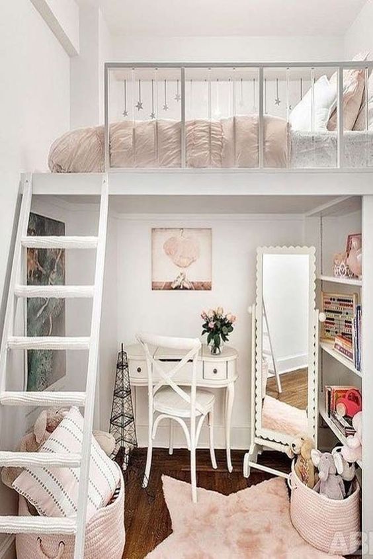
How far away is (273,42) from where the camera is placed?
4.14m

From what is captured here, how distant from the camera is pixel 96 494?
2344 millimetres

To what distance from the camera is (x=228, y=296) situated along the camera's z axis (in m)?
3.98

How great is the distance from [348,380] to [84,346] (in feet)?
7.19

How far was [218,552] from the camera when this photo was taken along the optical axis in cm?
253

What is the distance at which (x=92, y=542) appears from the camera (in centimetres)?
222

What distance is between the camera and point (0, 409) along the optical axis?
2418mm

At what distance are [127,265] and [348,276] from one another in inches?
68.0

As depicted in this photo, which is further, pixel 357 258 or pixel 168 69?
pixel 168 69

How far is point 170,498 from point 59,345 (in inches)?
55.5

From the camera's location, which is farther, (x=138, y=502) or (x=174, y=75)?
(x=174, y=75)

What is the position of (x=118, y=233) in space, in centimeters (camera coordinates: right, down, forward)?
(-53, -36, 402)

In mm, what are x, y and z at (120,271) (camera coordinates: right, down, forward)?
(-517, -62, 4020)

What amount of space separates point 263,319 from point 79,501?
1.84m

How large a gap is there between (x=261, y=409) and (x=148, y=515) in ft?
3.39

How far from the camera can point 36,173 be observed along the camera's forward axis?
2574 mm

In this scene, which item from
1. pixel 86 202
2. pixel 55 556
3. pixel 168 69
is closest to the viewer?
pixel 55 556

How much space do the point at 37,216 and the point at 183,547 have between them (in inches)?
74.6

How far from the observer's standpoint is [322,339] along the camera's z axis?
11.7ft

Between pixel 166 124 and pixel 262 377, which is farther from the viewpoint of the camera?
pixel 262 377

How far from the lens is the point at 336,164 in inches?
101

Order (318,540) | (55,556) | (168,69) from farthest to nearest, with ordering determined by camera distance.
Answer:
(168,69)
(318,540)
(55,556)

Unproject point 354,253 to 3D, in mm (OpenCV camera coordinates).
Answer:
(942, -148, 2865)
